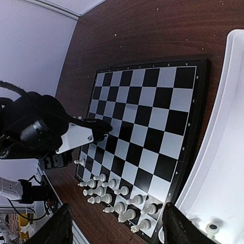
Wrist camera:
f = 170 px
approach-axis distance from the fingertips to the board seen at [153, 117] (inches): 6.9
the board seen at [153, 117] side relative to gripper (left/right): right
